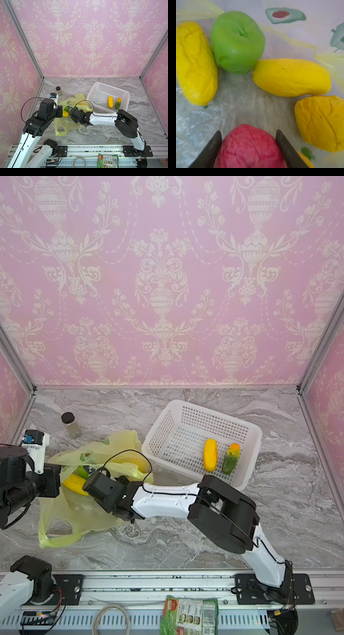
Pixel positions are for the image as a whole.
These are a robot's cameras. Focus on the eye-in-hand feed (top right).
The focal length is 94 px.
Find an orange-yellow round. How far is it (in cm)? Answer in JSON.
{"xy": [328, 123], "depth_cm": 10.7}
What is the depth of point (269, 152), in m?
0.071
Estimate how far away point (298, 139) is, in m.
0.154
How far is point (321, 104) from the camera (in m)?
0.114
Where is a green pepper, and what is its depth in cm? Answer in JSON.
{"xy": [236, 42], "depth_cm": 10.6}
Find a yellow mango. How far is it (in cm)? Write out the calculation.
Position in the image: (290, 77)
Endpoints: (252, 76), (330, 79)
Size in the image = √((330 - 252)² + (79 - 76)²) = 78 px
Real size ≈ 11.1 cm
Depth = focal length × real size / size in the image = 94 × 11.1 / 78 = 13.4 cm
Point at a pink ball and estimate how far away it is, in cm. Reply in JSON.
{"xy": [248, 150], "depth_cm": 7.0}
